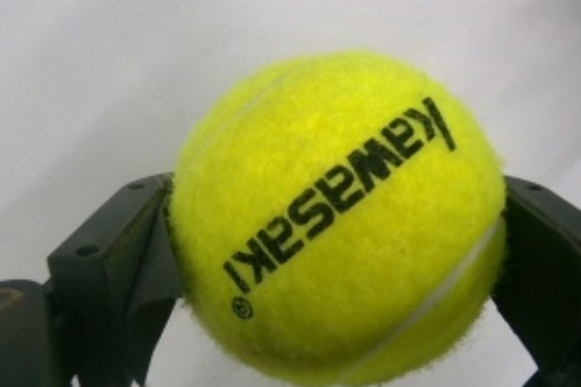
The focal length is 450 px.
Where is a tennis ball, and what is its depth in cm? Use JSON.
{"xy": [335, 205], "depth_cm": 7.2}
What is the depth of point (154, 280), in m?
0.08
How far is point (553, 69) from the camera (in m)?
0.20
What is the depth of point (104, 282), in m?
0.07
